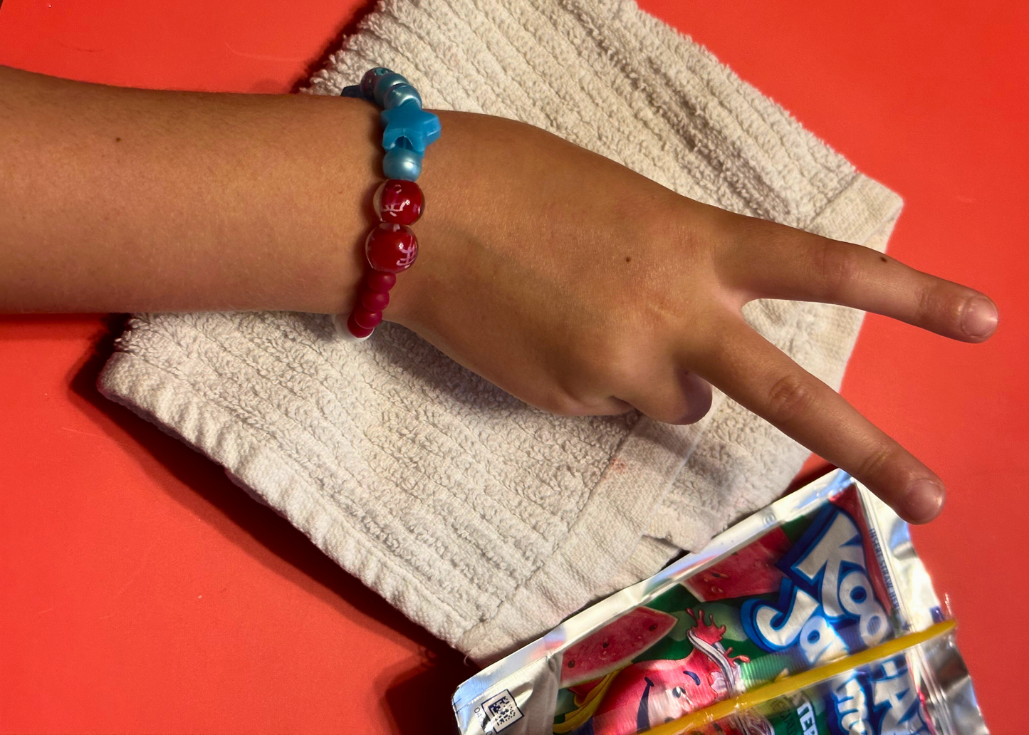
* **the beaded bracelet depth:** 23.0 centimeters
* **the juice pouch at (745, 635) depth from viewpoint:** 27.9 centimeters
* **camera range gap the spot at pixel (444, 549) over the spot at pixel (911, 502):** 3.9 centimeters
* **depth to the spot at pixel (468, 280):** 25.0 centimeters
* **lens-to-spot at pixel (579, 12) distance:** 28.1 centimeters
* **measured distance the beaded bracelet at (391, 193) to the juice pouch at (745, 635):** 16.7 centimeters
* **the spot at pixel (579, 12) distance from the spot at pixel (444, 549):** 16.7 centimeters
